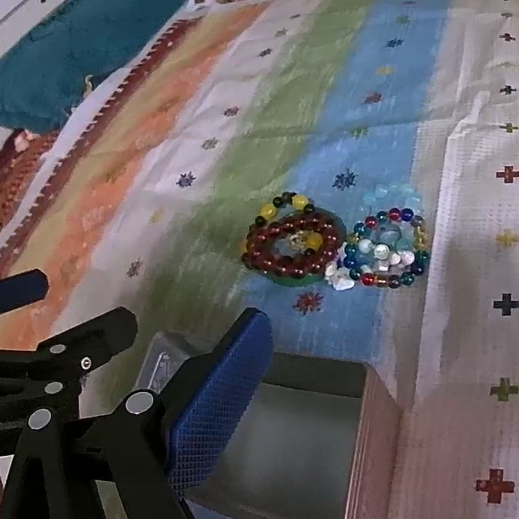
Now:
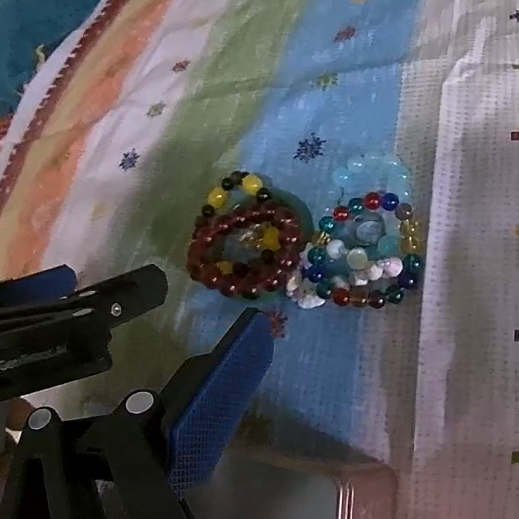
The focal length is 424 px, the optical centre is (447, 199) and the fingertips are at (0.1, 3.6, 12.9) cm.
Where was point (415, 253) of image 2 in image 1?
[424, 250]
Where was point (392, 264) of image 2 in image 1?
[407, 255]
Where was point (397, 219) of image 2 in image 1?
[411, 226]
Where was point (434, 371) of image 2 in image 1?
[434, 331]
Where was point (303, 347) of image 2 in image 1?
[334, 317]
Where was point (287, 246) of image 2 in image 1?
[328, 242]
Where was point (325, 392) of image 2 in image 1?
[349, 348]
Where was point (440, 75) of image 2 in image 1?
[446, 131]
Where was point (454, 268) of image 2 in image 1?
[451, 261]
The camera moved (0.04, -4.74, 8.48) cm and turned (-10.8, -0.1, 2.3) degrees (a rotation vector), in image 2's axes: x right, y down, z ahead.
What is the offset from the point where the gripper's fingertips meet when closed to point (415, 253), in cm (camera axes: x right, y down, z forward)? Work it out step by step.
In image 1: (424, 250)
Lens distortion: small
Corrected for the turn = (424, 250) rotated by (10.8, 0.1, -2.3) degrees = (425, 171)
Shift in y = 171 − 253 = -82 px
Pixels from centre = 171 − 199 = -28 px
Depth = (focal length × move down − pixels from centre × move ahead) ÷ shift = (424 × (-4.74) − (-28) × 8.48) ÷ (-82) = (-2009.76 − (-237.44)) ÷ (-82) = -1772.32 ÷ (-82) = 21.6 cm
Right of the camera = (x − centre x) × depth ÷ focal length = (415 − 447) × 21.6 ÷ 424 = -1.6 cm
Down from the camera = (y − centre y) × depth ÷ focal length = (253 − 199) × 21.6 ÷ 424 = 2.8 cm
Offset = (right, down, depth) − fingertips = (-1.6, 2.8, 21.6) − (0.1, 3.6, 12.9) = (-1.7, -0.8, 8.7) cm
Is that point where the fingertips would close? no
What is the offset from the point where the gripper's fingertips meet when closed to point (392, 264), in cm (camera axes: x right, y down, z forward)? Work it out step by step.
In image 1: (407, 255)
Lens distortion: small
Corrected for the turn = (407, 255) rotated by (10.8, 0.1, -2.3) degrees = (409, 176)
Shift in y = 176 − 264 = -88 px
Pixels from centre = 176 − 199 = -23 px
Depth = (focal length × move down − pixels from centre × move ahead) ÷ shift = (424 × (-4.74) − (-23) × 8.48) ÷ (-88) = (-2009.76 − (-195.04)) ÷ (-88) = -1814.72 ÷ (-88) = 20.6 cm
Right of the camera = (x − centre x) × depth ÷ focal length = (392 − 447) × 20.6 ÷ 424 = -2.7 cm
Down from the camera = (y − centre y) × depth ÷ focal length = (264 − 199) × 20.6 ÷ 424 = 3.2 cm
Offset = (right, down, depth) − fingertips = (-2.7, 3.2, 20.6) − (0.1, 3.6, 12.9) = (-2.8, -0.4, 7.7) cm
Is that point where the fingertips would close? no
